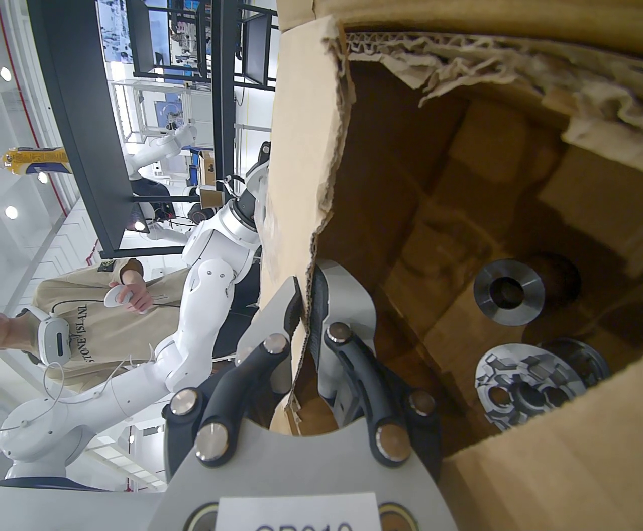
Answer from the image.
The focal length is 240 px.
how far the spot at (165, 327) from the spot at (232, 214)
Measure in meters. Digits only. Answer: 0.570
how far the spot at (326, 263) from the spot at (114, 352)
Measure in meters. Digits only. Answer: 0.874
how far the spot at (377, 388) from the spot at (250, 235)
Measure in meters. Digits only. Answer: 0.326
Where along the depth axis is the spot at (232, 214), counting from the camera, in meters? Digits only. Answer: 0.350
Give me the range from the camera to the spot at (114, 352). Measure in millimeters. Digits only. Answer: 687
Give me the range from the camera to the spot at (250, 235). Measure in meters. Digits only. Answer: 0.363
